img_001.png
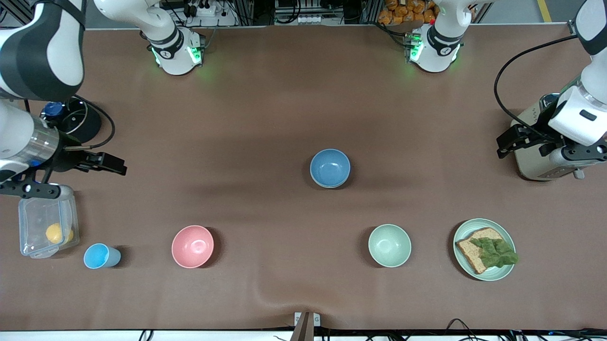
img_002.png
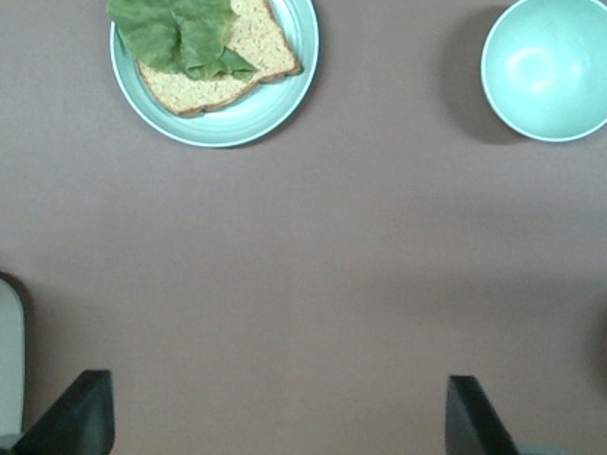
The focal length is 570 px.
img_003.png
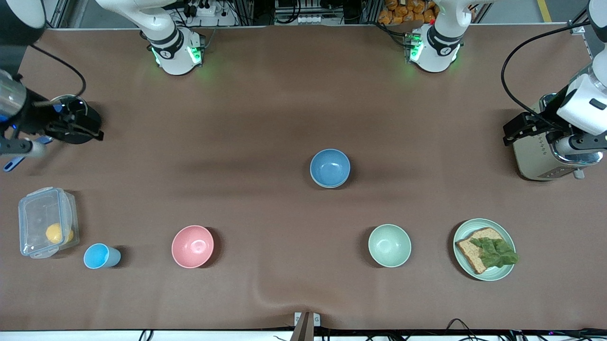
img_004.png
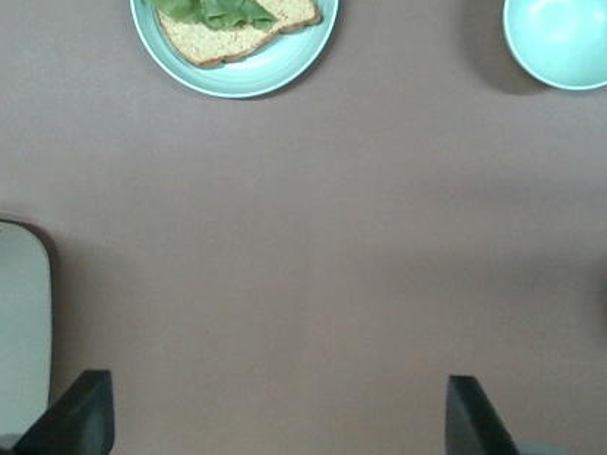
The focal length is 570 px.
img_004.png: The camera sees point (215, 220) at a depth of 58.9 cm.
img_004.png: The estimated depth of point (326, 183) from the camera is 57.6 cm.
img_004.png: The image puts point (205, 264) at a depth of 59.8 cm.
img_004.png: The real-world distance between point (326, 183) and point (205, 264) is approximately 15.2 cm.
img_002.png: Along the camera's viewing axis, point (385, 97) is 55.4 cm out.
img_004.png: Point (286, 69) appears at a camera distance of 54.4 cm.
